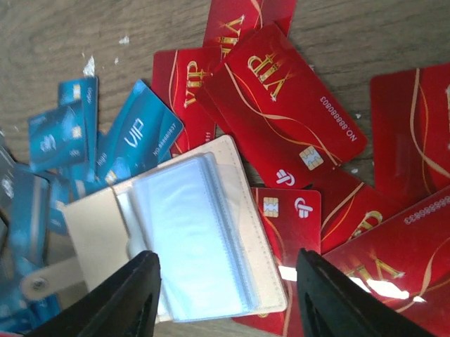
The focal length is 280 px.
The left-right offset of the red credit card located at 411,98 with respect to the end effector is 8.4 cm to the right.
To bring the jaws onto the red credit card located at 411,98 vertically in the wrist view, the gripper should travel 4.8 cm up.
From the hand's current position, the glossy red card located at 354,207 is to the right.
